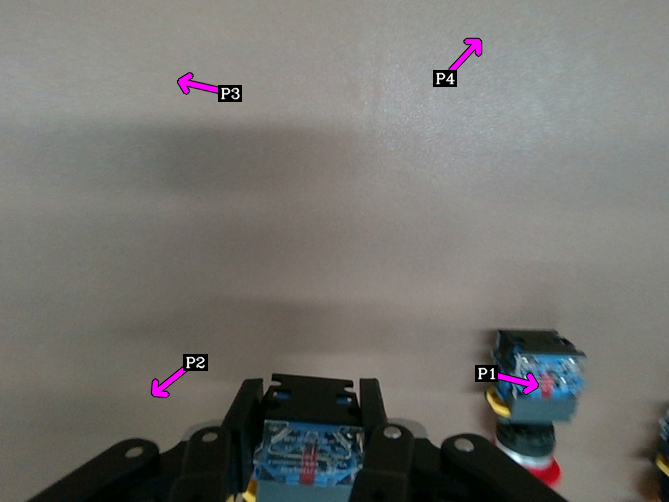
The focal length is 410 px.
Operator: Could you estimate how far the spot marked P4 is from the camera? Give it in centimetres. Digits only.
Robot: 17.7
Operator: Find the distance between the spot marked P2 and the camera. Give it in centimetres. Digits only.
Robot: 23.5
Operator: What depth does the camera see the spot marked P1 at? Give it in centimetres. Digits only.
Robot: 19.5
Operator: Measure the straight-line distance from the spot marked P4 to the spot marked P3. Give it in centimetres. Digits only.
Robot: 13.5
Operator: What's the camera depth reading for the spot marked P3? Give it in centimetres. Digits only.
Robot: 18.5
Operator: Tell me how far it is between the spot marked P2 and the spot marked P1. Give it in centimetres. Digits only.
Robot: 20.7
